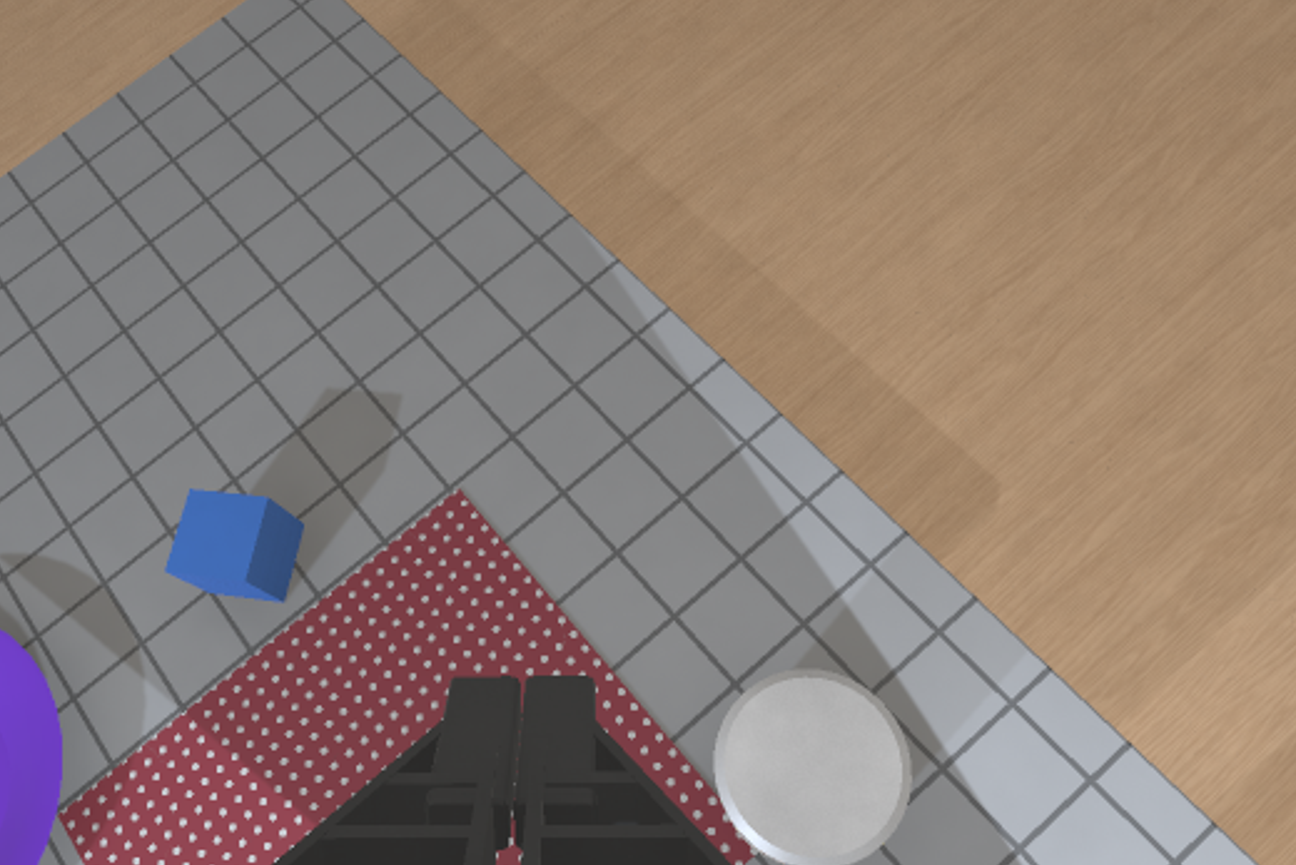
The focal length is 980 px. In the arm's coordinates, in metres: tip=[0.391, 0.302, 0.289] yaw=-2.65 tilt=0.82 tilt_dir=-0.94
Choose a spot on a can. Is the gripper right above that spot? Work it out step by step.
Can: pixel (813, 769)
Where the gripper would land if it went straight down: (681, 807)
Error right in the picture: about 0.058 m
Error up in the picture: about 0.009 m
Picture right, in the arm's axes = (cos(yaw), sin(yaw)) = (cos(-2.65), sin(-2.65)) = (-0.882, -0.472)
Picture up, in the arm's axes = (-sin(yaw), cos(yaw)) = (0.472, -0.882)
Move = error right * picture right + error up * picture up = 0.058 * (-0.882, -0.472) + 0.009 * (0.472, -0.882) = (-0.047, -0.035) m
Goal = tip + move = (0.391, 0.302) + (-0.047, -0.035) = (0.344, 0.267) m
Length of the move = sqrt((-0.047)^2 + (-0.035)^2) = 0.059 m
Lined up (within 0.02 m)? 0.059 >= 0.02, so no
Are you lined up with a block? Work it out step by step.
Block: pixel (235, 544)
Where the gripper would land if it went straight down: (681, 807)
Error right in the picture: about -0.224 m
Error up in the picture: about 0.132 m
Picture right, in the arm's axes = (cos(yaw), sin(yaw)) = (cos(-2.65), sin(-2.65)) = (-0.882, -0.472)
Picture up, in the arm's axes = (-sin(yaw), cos(yaw)) = (0.472, -0.882)
Move = error right * picture right + error up * picture up = -0.224 * (-0.882, -0.472) + 0.132 * (0.472, -0.882) = (0.260, -0.011) m
Goal = tip + move = (0.391, 0.302) + (0.260, -0.011) = (0.651, 0.291) m
Length of the move = sqrt(0.260^2 + (-0.011)^2) = 0.260 m
Lined up (within 0.02 m)? 0.260 >= 0.02, so no
